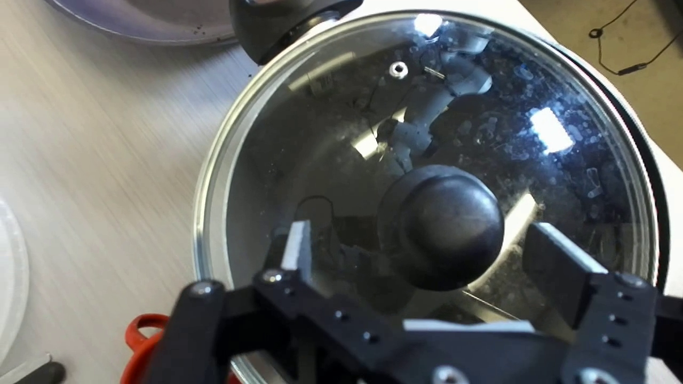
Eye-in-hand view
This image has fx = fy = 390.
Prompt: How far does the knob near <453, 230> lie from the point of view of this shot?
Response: About 0.159 m.

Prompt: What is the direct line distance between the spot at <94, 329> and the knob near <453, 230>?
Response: About 0.315 m.

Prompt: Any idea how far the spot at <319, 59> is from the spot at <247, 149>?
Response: About 0.065 m.

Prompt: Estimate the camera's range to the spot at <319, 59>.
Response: About 0.218 m.

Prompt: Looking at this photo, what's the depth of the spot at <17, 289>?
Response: About 0.314 m.

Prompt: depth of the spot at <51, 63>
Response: About 0.349 m.

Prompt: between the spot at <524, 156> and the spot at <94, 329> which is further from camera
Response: The spot at <94, 329>.

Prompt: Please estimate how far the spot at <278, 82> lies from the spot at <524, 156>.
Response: About 0.137 m.

